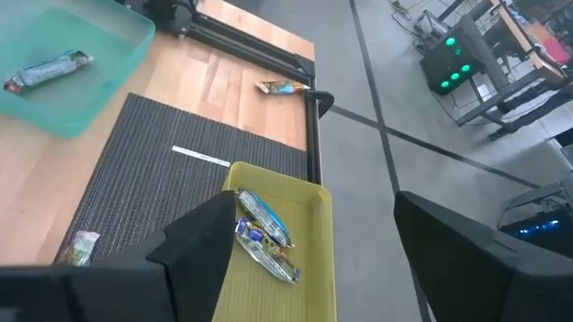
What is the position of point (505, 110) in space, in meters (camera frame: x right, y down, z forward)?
(2.412, -0.557, 3.235)

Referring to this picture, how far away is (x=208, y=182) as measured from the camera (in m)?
0.500

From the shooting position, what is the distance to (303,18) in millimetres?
2701

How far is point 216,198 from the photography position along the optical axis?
95mm

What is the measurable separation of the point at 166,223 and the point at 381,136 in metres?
2.140

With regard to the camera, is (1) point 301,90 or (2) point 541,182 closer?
(1) point 301,90

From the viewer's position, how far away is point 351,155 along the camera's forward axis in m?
2.042

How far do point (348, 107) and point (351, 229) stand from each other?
40.16 inches

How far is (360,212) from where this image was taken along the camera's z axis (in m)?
1.811

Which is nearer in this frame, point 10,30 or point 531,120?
point 10,30

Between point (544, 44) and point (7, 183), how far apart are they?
12.704 feet

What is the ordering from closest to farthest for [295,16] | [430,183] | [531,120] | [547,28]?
[430,183] → [295,16] → [547,28] → [531,120]

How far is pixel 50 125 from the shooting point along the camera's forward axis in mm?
406

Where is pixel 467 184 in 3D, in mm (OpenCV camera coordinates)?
(1592, 209, 2589)

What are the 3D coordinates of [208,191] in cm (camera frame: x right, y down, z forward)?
(-12.9, 5.0, 49.2)

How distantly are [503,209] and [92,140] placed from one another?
3203 mm

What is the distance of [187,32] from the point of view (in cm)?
63.9

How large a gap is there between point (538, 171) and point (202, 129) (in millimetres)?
4297

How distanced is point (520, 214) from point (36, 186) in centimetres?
327.6

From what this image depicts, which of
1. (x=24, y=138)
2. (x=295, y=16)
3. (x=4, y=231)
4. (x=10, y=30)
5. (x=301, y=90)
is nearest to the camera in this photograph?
(x=4, y=231)

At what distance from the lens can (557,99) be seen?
300.9 centimetres

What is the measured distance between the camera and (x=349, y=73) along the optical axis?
2.593m

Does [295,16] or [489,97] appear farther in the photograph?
[489,97]
